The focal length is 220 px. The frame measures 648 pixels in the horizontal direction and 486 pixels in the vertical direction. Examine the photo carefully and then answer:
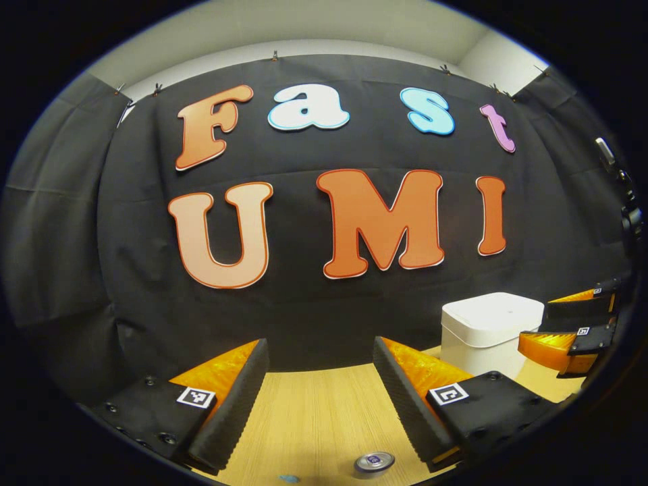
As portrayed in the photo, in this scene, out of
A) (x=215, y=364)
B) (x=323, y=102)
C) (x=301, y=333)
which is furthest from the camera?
(x=301, y=333)

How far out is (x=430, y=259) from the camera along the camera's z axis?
306 millimetres

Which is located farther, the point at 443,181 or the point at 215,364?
the point at 443,181

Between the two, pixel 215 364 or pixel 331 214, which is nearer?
pixel 215 364

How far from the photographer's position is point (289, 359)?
0.342 meters

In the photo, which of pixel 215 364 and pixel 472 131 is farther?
pixel 472 131

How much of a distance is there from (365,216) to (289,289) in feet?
0.538

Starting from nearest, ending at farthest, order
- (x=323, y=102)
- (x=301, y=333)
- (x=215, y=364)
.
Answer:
(x=215, y=364), (x=323, y=102), (x=301, y=333)

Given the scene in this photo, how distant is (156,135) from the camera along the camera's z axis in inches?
10.88

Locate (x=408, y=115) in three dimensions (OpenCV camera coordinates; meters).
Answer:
(0.136, -0.232, 0.271)

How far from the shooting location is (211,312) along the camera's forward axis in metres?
0.322

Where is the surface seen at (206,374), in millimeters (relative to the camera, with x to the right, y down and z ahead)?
(-61, 77, 80)

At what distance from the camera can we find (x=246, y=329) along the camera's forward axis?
0.328 metres

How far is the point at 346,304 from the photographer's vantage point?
0.319 metres

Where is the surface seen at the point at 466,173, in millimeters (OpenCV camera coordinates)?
(239, -133, 286)

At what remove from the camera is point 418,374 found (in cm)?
8.3

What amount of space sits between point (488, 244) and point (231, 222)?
0.438m

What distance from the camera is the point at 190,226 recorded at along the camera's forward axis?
0.300 metres

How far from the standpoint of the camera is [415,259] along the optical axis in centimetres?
30.4

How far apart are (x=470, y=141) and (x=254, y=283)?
0.463 m

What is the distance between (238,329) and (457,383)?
352 mm

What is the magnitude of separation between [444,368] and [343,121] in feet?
1.106

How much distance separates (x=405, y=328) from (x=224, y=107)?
0.535 m
